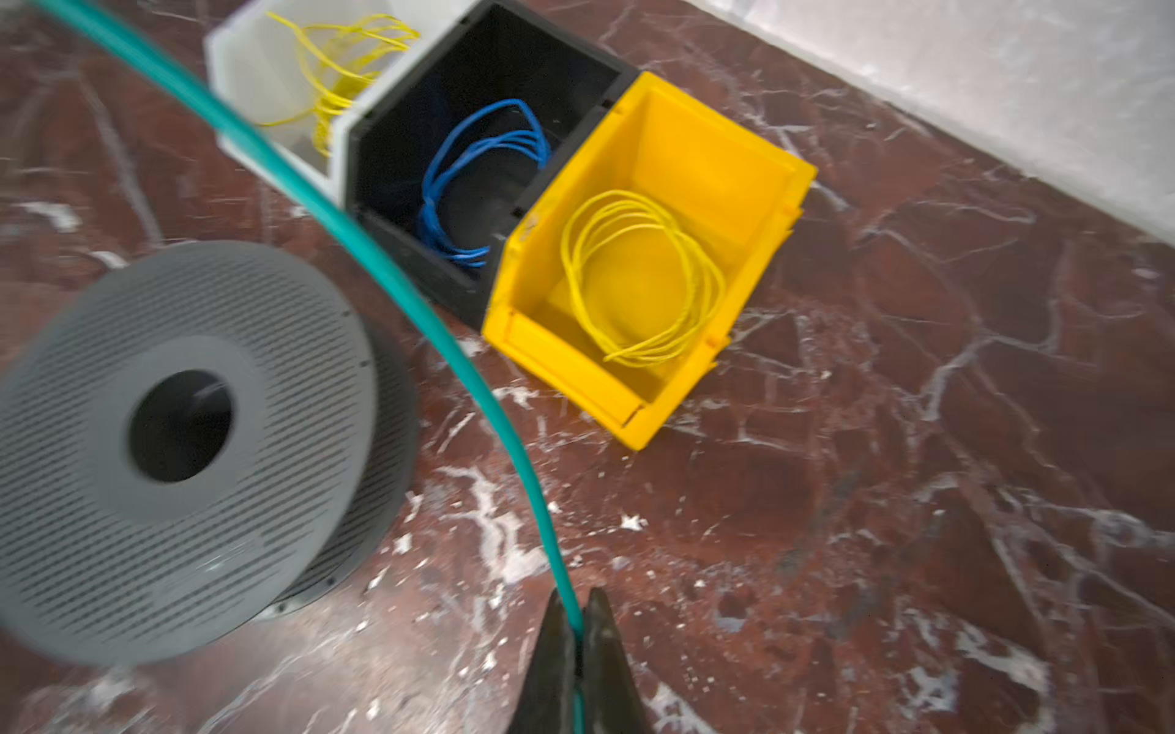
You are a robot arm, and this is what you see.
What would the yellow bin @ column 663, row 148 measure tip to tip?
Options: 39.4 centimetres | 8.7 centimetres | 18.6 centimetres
18.6 centimetres
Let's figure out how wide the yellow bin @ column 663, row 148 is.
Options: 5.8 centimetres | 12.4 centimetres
12.4 centimetres
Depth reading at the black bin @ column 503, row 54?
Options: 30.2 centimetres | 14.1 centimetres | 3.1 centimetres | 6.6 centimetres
30.2 centimetres
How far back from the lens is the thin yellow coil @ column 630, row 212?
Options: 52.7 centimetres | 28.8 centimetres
28.8 centimetres
